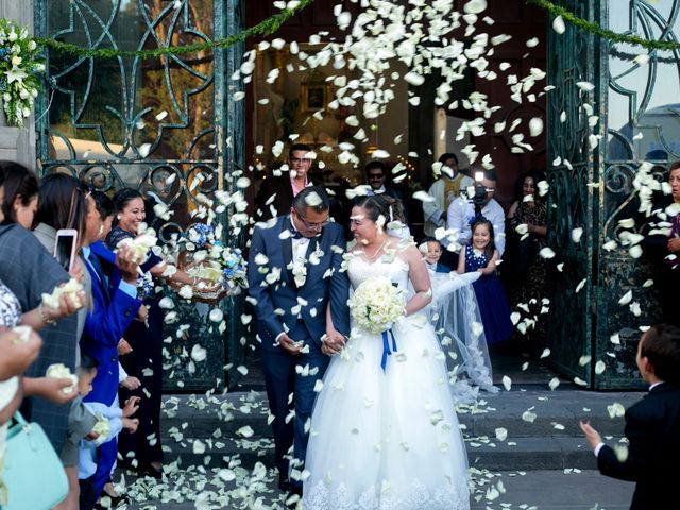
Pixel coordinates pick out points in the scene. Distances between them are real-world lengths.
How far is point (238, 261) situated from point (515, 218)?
425 cm

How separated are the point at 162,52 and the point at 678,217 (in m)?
4.31

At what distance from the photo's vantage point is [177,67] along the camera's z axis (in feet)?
25.0

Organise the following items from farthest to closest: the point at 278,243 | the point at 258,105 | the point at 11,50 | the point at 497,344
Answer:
the point at 258,105, the point at 497,344, the point at 11,50, the point at 278,243

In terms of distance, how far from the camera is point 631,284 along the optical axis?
7551 mm

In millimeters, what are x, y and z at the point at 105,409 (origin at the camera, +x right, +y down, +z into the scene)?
(-1154, 761, 4398)

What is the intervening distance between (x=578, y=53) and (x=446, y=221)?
292 centimetres

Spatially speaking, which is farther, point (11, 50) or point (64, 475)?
point (11, 50)

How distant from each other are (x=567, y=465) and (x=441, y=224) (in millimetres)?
4203

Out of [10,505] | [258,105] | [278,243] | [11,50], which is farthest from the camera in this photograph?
[258,105]

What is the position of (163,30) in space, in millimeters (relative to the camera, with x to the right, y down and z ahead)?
(-1509, -1916, 7617)

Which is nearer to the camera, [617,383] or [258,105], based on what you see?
[617,383]

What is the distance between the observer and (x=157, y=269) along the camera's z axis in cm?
613

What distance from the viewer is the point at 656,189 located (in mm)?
7270

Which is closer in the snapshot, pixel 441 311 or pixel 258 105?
pixel 441 311

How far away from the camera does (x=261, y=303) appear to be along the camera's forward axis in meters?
5.99

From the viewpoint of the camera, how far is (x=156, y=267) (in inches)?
241

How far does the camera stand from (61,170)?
7.72 meters

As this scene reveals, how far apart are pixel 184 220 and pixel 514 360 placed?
387cm

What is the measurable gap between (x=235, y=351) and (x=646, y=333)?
4.47m

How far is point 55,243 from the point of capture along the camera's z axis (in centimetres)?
400

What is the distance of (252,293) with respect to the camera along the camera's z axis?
6.01m

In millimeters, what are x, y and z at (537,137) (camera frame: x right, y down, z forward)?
(2598, -1548, 11773)
